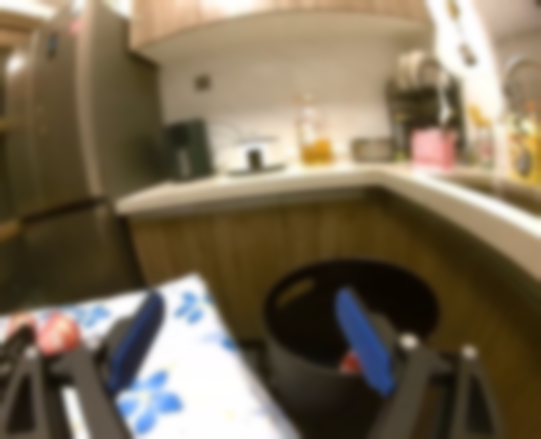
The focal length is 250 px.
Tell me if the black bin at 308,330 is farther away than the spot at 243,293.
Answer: no
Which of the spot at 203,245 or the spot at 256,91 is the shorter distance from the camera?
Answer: spot at 203,245
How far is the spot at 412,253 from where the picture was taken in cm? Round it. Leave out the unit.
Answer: 59
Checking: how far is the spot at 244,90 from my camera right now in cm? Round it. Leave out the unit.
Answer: 120
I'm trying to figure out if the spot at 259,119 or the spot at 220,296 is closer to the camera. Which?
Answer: spot at 220,296
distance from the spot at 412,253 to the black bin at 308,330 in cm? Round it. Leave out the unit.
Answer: 40
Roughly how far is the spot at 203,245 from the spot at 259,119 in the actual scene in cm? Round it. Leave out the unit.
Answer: 77
